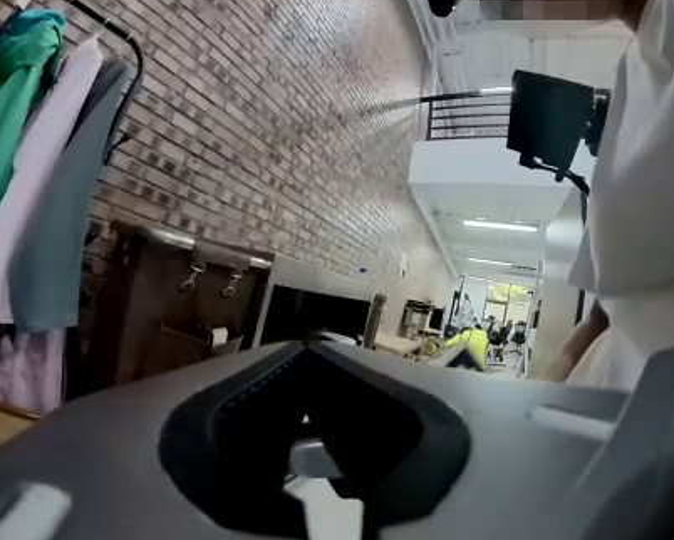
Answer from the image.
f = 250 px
[request] Where along the depth axis is the surface at (492, 190), counting from the camera?
[reply] The surface at (492, 190) sits about 279 centimetres away.
[request] Where along the depth axis is the surface at (145, 151), counting from the camera?
[reply] The surface at (145, 151) sits about 66 centimetres away.
[request] Where along the depth axis is the surface at (419, 237), counting from the camera?
[reply] The surface at (419, 237) sits about 419 centimetres away.
[request] Where along the depth axis is the surface at (357, 148), counting from the camera?
[reply] The surface at (357, 148) sits about 190 centimetres away.
[request] Where along the depth axis is the surface at (414, 242), counting from the camera?
[reply] The surface at (414, 242) sits about 397 centimetres away.
